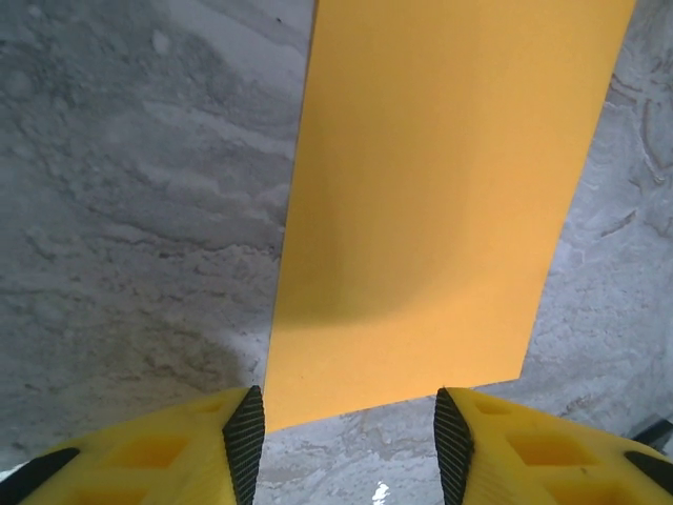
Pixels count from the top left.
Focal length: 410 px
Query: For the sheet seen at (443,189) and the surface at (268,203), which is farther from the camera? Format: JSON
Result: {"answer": "sheet seen at (443,189)"}
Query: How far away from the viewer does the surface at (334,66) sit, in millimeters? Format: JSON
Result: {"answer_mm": 76}
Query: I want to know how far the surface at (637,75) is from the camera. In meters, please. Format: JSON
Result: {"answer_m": 0.130}
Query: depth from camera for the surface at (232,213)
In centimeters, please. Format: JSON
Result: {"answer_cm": 7.8}
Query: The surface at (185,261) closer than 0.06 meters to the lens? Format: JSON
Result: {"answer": false}
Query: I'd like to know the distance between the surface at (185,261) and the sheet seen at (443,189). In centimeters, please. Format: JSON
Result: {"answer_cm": 6.4}
